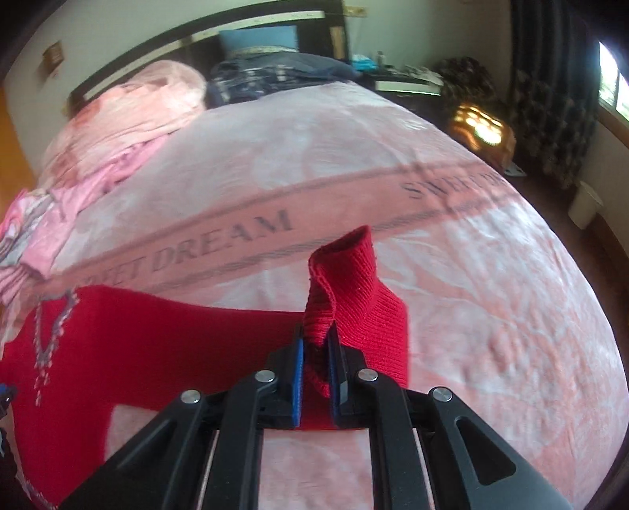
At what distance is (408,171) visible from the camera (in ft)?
1.220

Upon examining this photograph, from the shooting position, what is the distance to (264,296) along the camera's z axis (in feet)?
0.798

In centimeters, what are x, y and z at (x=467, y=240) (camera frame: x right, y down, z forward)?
(19.8, -2.2, 26.9)

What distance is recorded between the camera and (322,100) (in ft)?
2.317

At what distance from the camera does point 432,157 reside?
0.409 metres

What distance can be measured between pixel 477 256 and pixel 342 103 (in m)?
0.650

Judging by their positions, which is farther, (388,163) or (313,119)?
(313,119)

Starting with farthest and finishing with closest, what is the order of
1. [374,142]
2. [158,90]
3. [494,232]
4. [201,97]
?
[201,97], [158,90], [374,142], [494,232]

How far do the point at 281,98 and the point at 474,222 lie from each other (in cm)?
82.5

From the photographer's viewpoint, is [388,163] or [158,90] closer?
[388,163]

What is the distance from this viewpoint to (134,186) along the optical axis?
475 millimetres

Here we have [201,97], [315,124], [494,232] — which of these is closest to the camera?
[494,232]

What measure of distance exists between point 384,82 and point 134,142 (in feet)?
4.215

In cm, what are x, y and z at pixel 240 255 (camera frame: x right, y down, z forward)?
(-8.9, 0.0, 28.3)

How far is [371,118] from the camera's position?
54.9 cm

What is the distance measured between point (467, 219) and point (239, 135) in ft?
1.781

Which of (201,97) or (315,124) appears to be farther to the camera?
(201,97)

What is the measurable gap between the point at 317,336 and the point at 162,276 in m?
0.267

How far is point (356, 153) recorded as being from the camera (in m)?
0.419

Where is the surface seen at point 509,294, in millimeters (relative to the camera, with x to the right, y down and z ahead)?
(228, 42, 213)

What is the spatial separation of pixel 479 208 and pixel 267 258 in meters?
0.321

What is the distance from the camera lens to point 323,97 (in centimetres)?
73.7

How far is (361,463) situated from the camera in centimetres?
13.4
